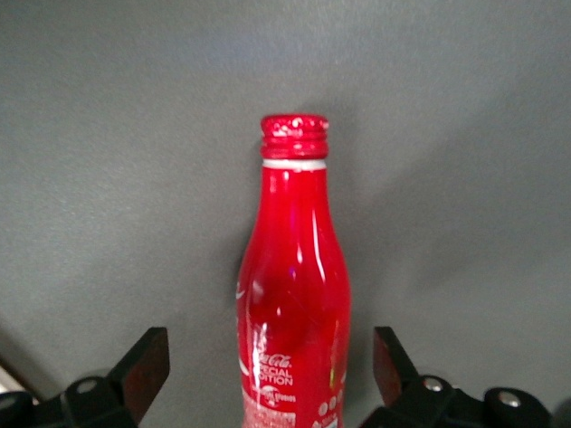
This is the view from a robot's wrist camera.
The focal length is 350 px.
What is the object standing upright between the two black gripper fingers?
a red Coca-Cola bottle
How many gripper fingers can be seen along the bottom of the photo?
There are two gripper fingers.
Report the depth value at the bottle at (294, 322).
about 0.139m
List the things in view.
red bottle, two black gripper fingers, grey surface
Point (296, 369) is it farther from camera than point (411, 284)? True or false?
false
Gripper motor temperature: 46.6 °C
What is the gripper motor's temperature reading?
The gripper motor temperature reads 46.6 °C.
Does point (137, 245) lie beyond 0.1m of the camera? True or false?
true
